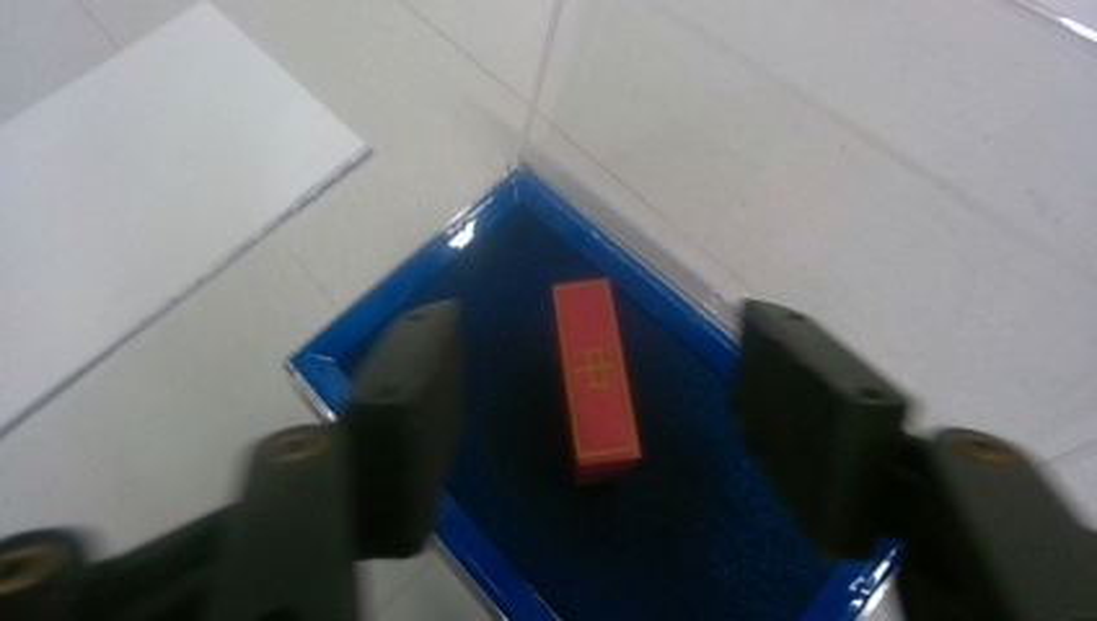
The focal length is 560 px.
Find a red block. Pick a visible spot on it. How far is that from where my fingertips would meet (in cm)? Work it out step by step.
Where the fingertips would meet: at (591, 353), depth ≈ 11.2 cm
Red block: at (596, 373), depth ≈ 11.7 cm
Ahead = object depth − fingertip depth = 11.7 − 11.2 = 0.5 cm
Right of the fingertips ≈ 0.1 cm
Down from the fingertips ≈ 0.5 cm
Distance = √(ahead² + right² + down²) = √(0.5² + 0.1² + 0.5²) = 0.7 cm
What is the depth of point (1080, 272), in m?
0.16
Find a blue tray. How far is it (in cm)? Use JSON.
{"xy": [676, 544], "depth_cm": 12.3}
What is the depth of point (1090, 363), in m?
0.15
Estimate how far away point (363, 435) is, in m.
0.07
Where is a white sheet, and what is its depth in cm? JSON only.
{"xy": [172, 153], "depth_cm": 19.0}
